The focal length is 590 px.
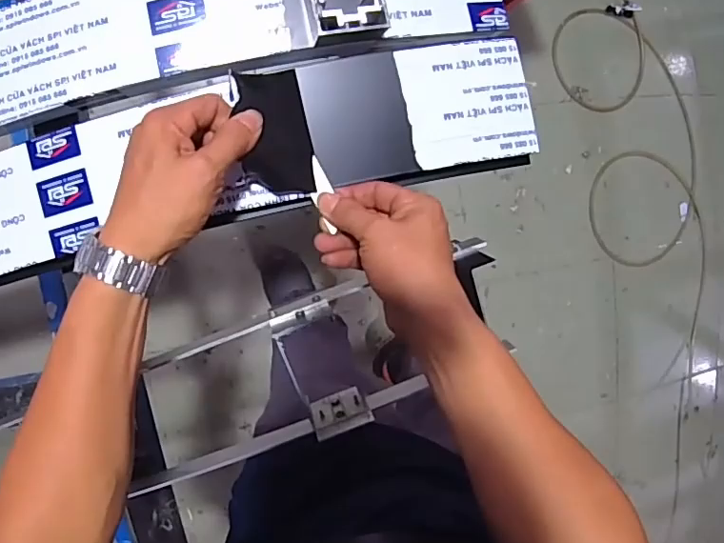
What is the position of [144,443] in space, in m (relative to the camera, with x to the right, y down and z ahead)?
(-0.216, 0.170, 0.537)

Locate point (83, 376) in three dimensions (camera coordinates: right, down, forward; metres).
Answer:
(-0.165, 0.060, 0.316)

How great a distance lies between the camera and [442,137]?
1.488 feet

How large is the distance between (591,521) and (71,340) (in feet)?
1.080

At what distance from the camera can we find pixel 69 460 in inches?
12.05

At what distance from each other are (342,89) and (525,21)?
1.061 metres

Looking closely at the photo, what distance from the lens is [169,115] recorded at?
342 millimetres

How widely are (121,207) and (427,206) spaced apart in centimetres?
20.8

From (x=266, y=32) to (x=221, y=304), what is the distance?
944 millimetres

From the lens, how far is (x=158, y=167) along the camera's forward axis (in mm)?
329

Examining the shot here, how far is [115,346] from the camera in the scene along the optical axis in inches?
12.91

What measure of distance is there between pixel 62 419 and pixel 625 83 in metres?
1.495

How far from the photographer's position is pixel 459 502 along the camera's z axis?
1.427 feet

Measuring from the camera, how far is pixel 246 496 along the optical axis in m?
0.532

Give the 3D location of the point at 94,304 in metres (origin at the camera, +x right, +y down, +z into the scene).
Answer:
(-0.158, 0.017, 0.321)

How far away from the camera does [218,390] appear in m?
1.309

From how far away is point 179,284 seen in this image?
129.1cm
